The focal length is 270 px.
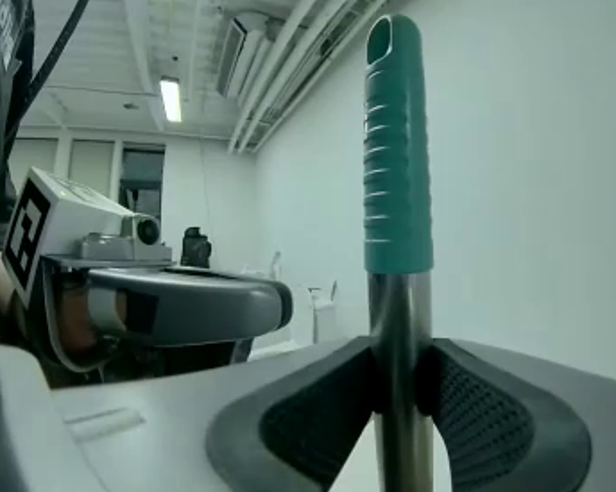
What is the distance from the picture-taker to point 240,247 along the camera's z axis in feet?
15.01

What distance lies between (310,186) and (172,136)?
3.05m

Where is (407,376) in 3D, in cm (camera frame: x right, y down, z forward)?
(3.3, 5.0, 9.3)

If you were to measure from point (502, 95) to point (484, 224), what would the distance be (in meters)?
0.49

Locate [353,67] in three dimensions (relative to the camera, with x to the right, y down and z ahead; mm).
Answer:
(247, -1242, 1637)

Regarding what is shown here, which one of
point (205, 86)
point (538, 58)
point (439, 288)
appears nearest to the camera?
point (538, 58)

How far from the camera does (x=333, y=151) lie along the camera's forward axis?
1921mm

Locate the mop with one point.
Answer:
(402, 475)

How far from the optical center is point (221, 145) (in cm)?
441.5

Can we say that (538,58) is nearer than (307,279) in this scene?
Yes

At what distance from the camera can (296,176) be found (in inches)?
105.39

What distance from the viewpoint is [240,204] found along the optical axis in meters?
4.57

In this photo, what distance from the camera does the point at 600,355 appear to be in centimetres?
46.5

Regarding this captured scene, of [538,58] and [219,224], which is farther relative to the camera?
[219,224]

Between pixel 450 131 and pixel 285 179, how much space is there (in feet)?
7.39

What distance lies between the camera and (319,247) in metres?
2.22

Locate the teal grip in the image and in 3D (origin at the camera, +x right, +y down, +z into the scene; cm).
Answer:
(394, 152), at (2.9, -3.2, 8.7)

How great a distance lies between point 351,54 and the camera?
5.422ft

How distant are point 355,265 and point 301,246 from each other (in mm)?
964
